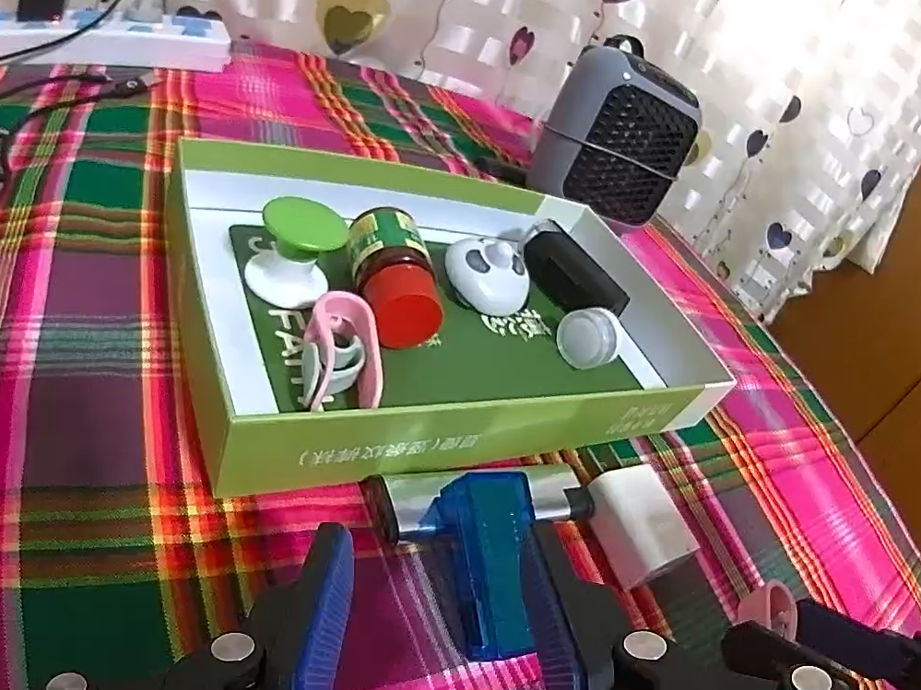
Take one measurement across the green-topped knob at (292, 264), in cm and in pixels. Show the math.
Real size ≈ 4.3 cm
Edge pixels: (279, 308), (312, 200)
Apparent size = √((312 - 279)² + (308 - 200)²) = 113 px
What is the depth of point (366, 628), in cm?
13.8
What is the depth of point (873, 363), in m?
0.829
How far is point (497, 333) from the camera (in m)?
0.251
